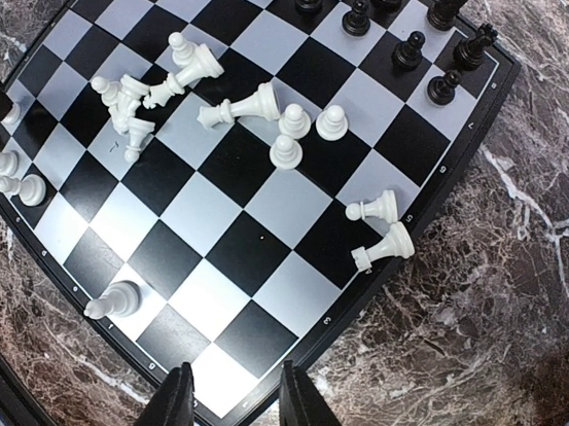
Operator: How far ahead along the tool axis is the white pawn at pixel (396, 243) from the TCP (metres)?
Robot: 0.06 metres
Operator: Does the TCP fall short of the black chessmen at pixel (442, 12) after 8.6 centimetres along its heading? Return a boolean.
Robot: True
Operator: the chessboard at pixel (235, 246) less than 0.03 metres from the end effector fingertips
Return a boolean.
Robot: False
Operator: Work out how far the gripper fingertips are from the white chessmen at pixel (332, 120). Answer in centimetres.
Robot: 11 centimetres
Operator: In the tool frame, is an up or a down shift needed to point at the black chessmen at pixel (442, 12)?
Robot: Up
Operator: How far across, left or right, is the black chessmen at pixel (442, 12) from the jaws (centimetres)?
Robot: Right 11 centimetres
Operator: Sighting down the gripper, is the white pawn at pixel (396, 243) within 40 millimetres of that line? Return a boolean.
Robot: False
